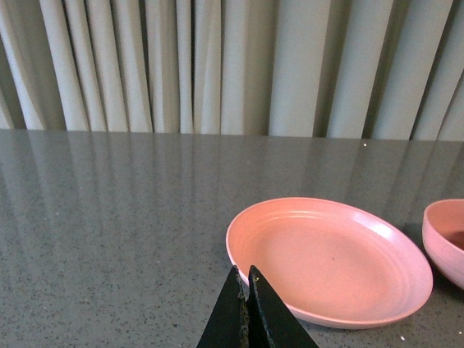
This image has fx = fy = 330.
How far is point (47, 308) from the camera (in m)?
0.287
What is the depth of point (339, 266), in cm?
33.9
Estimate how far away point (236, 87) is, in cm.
67.3
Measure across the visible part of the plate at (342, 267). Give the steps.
Actual size ~ 18.8 cm
Edge pixels: (227, 229), (427, 296)
Size in the image = sqrt((427 - 227)**2 + (296 - 229)**2) = 211 px
